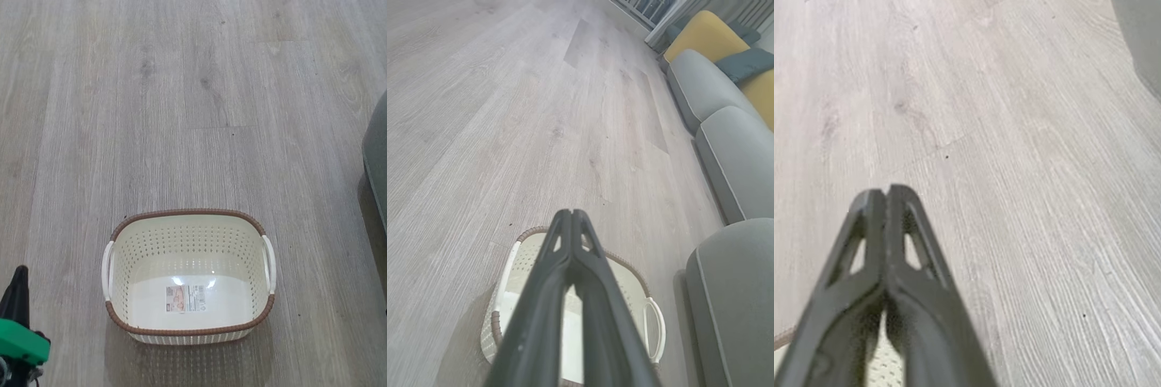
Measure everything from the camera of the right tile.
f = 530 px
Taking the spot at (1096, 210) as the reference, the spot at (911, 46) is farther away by 17 in.
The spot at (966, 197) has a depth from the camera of 31 in.
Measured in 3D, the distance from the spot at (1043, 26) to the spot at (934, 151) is 12 in.
